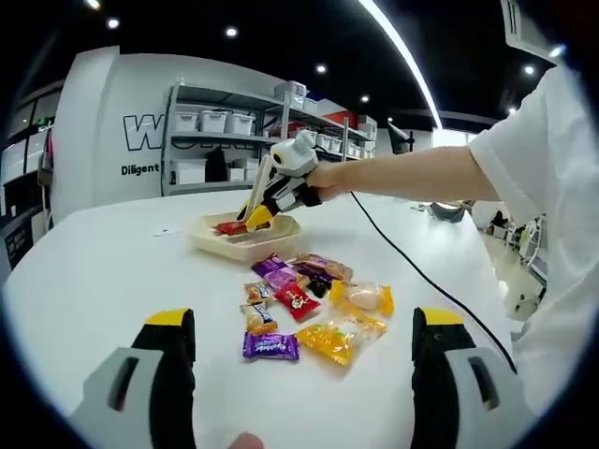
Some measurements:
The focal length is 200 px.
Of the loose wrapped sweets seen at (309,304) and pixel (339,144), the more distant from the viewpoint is pixel (339,144).
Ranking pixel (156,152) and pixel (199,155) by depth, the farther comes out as pixel (199,155).
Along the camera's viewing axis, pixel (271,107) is 2.42 meters out.
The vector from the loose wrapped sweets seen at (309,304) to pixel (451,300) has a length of 0.19 meters.
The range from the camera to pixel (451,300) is 0.19 meters.
